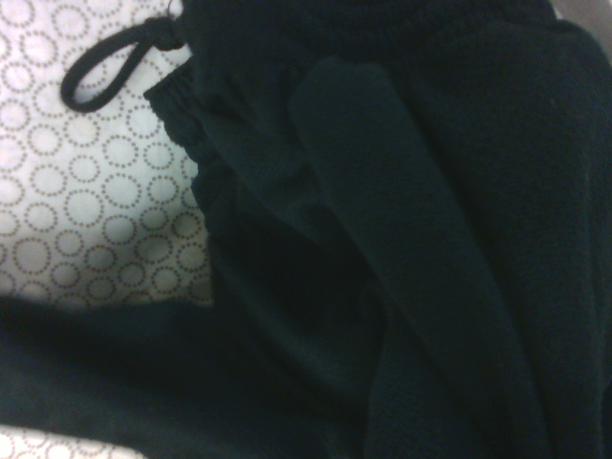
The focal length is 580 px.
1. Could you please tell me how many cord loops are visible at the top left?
One
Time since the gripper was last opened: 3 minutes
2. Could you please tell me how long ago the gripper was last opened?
3 minutes ago
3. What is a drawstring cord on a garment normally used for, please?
Tightening or loosening it
4. Estimate the true distance between the spot at pixel (136, 254) and the circle-patterned sheet at (86, 191). (Unit: inches)
Measured point to point, the spot at pixel (136, 254) and the circle-patterned sheet at (86, 191) are 1.4 inches apart.
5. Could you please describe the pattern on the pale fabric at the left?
It has rings of different sizes made up of small dots.
